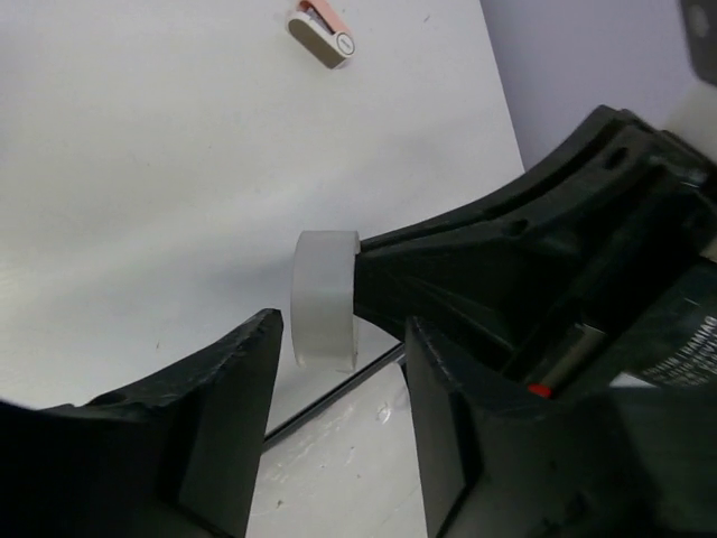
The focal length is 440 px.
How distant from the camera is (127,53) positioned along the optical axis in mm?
320

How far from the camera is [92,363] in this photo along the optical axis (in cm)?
29.8

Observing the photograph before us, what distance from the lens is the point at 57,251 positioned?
11.37 inches

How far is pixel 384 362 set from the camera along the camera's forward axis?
1.515 feet

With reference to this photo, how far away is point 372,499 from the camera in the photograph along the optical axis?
1.445 feet

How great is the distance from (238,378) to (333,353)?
72 millimetres

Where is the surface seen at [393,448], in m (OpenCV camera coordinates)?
(0.037, 0.185, 0.461)

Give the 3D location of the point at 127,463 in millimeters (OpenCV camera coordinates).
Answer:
(-29, 24, 54)

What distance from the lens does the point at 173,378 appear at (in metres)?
0.09

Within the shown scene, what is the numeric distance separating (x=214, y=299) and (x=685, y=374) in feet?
1.01

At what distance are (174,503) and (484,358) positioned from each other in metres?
0.12

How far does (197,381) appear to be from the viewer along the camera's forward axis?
8.5cm

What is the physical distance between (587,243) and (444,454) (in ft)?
0.29

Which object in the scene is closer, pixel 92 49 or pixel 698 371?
pixel 698 371

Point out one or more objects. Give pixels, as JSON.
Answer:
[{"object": "tape ring", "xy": [326, 296]}]

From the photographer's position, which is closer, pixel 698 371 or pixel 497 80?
pixel 698 371

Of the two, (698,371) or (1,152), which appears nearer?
(698,371)

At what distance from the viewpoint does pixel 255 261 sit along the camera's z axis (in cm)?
37.6
